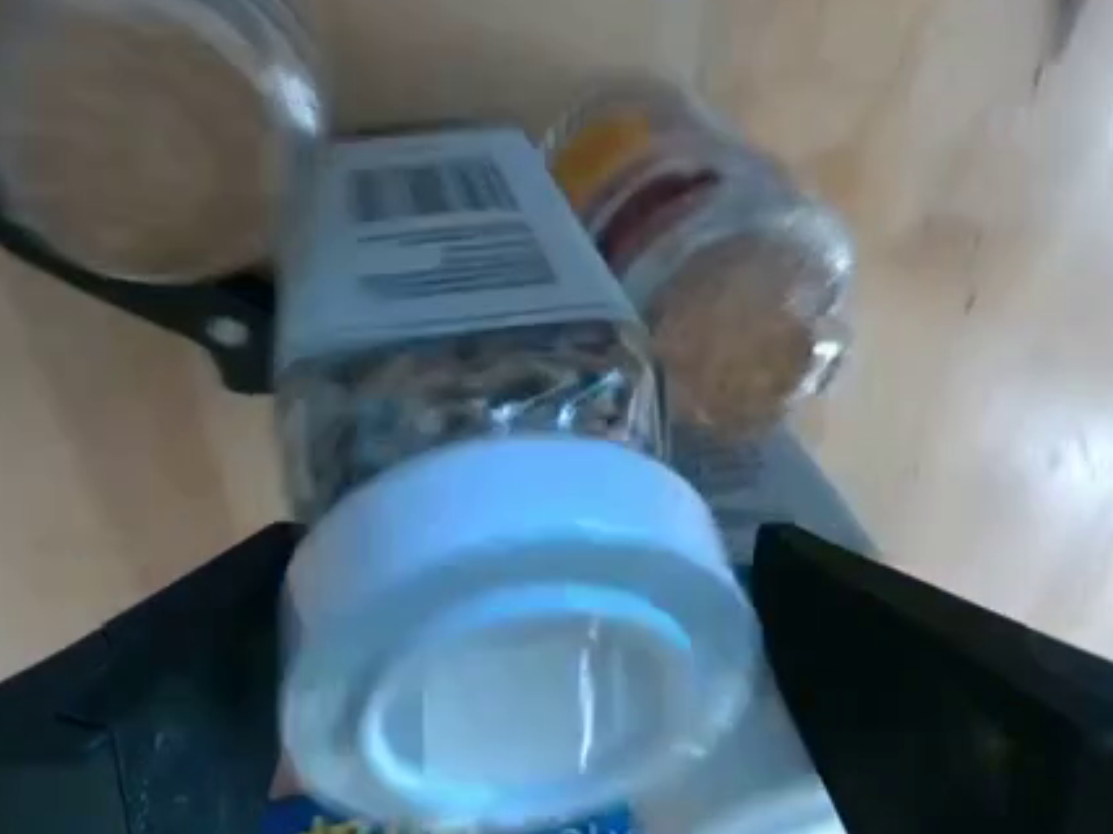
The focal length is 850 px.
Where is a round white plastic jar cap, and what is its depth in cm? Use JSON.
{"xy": [525, 632], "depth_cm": 7.4}
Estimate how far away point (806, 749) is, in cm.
9.3
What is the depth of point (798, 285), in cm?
11.5
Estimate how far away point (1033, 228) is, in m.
0.182
